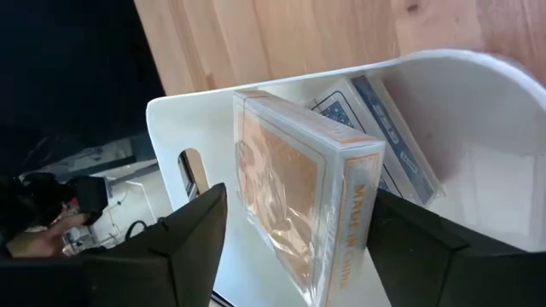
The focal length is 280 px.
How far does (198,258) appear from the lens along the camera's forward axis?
73 mm

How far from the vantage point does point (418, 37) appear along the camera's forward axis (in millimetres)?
129

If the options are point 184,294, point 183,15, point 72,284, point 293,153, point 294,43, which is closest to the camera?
point 72,284

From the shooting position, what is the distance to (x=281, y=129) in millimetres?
99

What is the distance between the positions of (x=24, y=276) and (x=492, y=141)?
6.10 inches

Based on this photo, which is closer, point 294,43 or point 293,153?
point 293,153

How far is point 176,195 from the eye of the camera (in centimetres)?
19.7

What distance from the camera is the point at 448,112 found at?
127 mm

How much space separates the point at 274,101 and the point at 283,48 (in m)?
0.088

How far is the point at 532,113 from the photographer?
10.9cm

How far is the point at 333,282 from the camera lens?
0.094 metres

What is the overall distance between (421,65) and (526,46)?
37 mm

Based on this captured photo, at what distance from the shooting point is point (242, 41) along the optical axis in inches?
8.40

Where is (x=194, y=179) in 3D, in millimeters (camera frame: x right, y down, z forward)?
(-98, 36, 353)

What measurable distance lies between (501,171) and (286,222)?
99 millimetres

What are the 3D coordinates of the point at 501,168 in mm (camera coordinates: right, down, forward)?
(101, 8, 121)

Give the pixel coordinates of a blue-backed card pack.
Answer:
(388,136)

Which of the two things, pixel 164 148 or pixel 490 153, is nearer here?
pixel 490 153
